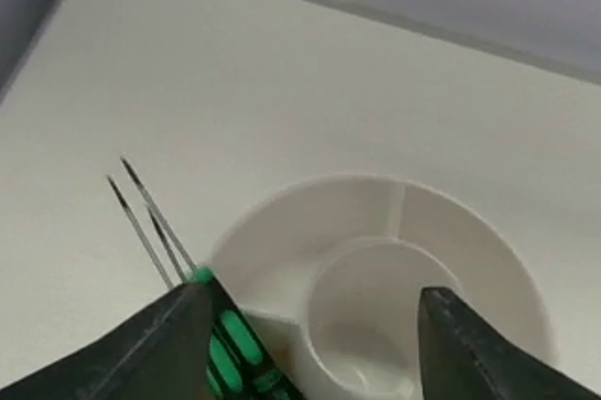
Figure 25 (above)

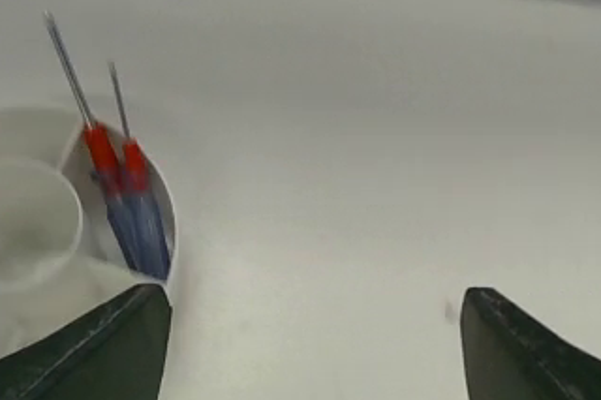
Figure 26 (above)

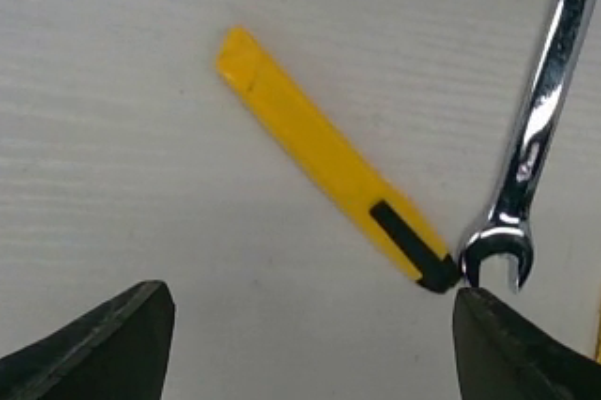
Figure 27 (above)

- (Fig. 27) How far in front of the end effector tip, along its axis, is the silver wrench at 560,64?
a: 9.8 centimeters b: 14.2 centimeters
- a
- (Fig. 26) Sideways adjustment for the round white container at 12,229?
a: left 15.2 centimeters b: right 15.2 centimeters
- a
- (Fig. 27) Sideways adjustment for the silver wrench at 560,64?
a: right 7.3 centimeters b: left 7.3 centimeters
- a
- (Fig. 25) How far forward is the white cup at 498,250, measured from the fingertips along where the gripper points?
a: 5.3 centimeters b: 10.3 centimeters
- b
